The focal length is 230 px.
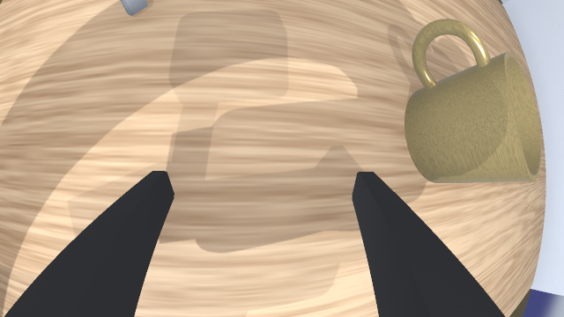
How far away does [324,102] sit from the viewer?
0.425 ft

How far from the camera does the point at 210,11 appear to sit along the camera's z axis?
0.116 meters

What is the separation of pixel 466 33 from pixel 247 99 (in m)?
0.129

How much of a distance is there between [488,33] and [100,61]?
19.27 inches

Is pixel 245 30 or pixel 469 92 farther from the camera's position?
pixel 245 30

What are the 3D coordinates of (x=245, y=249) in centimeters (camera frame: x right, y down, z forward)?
(-1.9, 4.7, 11.1)

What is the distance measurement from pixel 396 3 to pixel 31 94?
0.299 m

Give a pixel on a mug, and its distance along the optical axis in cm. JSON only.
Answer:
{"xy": [472, 116], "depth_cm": 9.0}

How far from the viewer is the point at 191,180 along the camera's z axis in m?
0.107

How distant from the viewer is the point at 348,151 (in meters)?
0.131

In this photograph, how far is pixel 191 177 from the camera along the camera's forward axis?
0.353 feet

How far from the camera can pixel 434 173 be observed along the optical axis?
133mm

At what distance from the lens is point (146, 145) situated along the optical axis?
0.102 meters

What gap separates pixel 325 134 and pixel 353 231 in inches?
2.36

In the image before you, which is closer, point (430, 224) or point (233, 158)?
point (233, 158)

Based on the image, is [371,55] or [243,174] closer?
[243,174]

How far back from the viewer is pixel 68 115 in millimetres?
90

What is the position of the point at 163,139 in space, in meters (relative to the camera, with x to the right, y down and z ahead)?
(-0.060, -0.010, 0.105)
